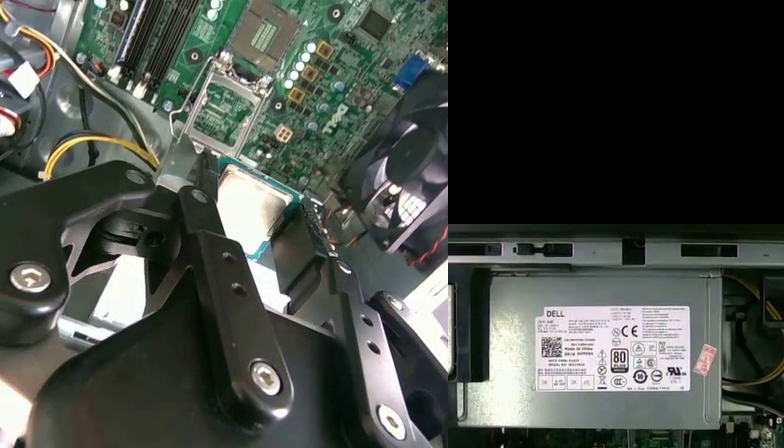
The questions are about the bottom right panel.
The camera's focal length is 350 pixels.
Taking its longest dimension, the grey power supply @ (590, 349) measures about 4.6 inches.
The grey power supply @ (590, 349) measures 3.1 inches across.
